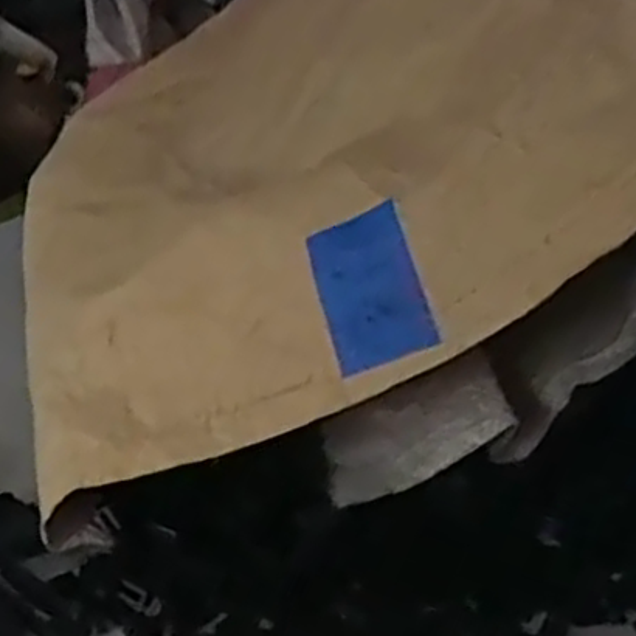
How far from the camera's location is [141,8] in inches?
88.14

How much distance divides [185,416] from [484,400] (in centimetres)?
17.1

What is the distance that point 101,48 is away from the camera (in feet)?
7.107

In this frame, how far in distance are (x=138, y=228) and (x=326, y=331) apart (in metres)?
0.187

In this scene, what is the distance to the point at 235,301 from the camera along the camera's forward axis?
21.49 inches

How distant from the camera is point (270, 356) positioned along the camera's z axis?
51.7 centimetres

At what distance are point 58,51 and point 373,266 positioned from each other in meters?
1.809

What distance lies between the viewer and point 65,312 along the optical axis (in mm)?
599

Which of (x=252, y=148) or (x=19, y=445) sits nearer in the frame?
(x=19, y=445)

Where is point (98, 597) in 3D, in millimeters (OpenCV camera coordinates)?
(-111, 143, 488)

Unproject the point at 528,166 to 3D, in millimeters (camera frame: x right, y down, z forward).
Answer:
(101, -72, 513)

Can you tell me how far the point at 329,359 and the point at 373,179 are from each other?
0.371 feet

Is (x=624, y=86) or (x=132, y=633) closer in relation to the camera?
(x=132, y=633)

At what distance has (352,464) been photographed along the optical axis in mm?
570

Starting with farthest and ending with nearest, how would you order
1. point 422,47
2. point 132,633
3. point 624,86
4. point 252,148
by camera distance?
point 252,148, point 422,47, point 624,86, point 132,633

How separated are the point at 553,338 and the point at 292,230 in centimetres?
15.7

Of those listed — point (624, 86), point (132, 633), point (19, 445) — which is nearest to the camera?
point (132, 633)

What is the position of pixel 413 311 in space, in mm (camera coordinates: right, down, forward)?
(46, -3, 504)

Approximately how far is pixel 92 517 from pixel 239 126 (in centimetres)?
36.0

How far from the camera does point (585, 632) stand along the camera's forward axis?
1.714 ft

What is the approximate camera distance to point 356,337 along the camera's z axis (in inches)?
19.96

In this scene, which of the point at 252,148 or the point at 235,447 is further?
the point at 252,148

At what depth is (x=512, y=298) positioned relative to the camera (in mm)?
492
